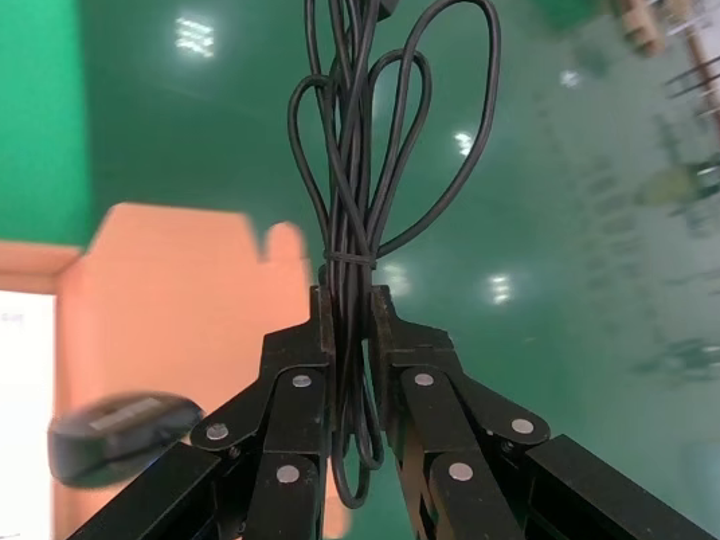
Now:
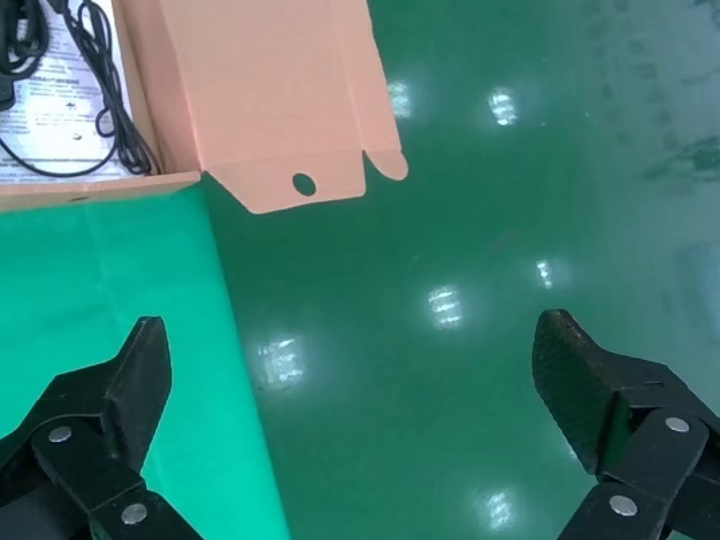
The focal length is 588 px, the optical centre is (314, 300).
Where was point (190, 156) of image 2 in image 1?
hidden
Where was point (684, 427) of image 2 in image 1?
on the gripper
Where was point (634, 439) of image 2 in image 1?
on the gripper
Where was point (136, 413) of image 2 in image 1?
on the gripper
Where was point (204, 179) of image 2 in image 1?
hidden
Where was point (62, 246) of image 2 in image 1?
out of view
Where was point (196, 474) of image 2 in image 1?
out of view
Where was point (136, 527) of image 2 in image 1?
on the gripper
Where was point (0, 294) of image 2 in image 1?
out of view
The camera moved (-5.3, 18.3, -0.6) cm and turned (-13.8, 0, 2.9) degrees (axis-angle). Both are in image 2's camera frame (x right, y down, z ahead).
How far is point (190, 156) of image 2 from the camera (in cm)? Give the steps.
Match in image 1: hidden, so can't triangulate
Estimated depth ≈ 46.4 cm
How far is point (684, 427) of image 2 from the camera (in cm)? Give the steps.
Match in image 1: it moves with the camera, so can't triangulate
Estimated depth ≈ 9.8 cm
